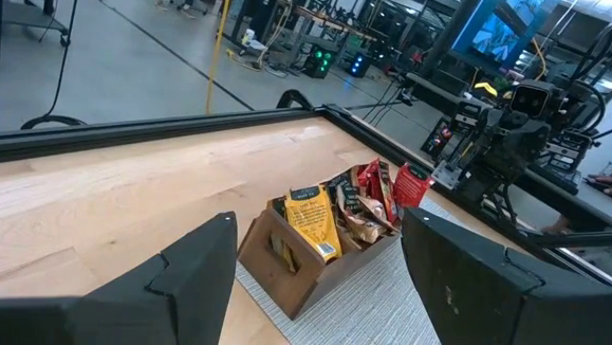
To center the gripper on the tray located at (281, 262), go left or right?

Left

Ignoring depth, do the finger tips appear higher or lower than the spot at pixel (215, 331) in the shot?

Higher

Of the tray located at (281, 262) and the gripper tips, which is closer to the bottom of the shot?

The tray located at (281, 262)

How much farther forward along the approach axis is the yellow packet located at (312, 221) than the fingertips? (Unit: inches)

6.7in

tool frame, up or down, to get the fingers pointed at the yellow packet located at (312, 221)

Down

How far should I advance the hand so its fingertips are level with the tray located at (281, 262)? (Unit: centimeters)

14.1cm

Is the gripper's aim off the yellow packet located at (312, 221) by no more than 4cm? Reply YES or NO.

NO

